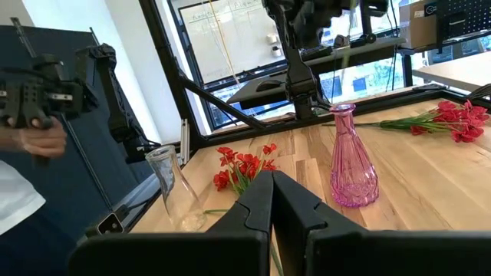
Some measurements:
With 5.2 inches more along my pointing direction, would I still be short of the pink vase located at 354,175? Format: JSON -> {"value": true}
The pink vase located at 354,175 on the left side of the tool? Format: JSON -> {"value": false}
